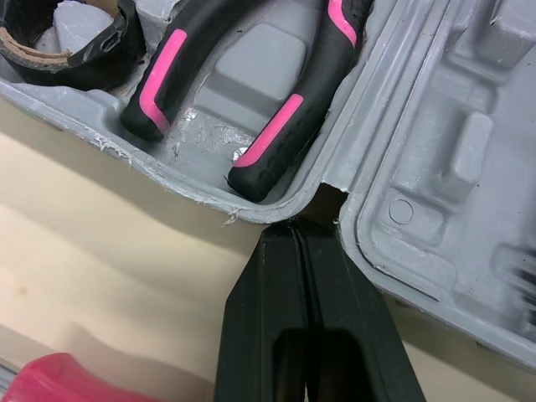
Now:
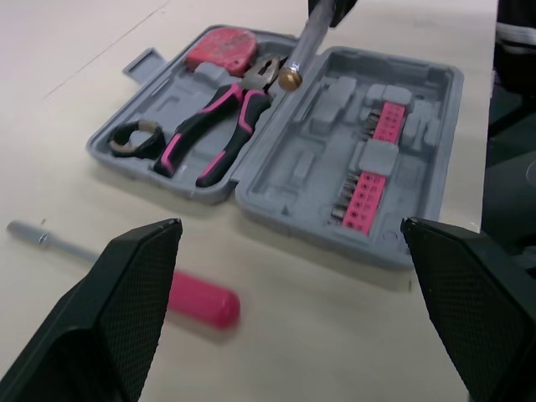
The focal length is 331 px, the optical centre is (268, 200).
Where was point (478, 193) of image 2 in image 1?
out of view
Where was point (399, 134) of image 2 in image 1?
out of view
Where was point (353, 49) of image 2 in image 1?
out of view
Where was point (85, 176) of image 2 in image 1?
out of view
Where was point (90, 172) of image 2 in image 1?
out of view
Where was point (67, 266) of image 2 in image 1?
out of view
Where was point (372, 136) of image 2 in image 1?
out of view
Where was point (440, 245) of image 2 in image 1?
on the gripper
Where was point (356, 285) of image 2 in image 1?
out of view
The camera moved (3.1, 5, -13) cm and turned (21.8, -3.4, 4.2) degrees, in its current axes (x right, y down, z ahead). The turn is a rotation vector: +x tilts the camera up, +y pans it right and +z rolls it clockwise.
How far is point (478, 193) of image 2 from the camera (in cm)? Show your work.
In image 1: out of view, so can't triangulate
Depth ≈ 22.5 cm
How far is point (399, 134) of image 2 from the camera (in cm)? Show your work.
In image 1: out of view, so can't triangulate
Depth ≈ 23.6 cm
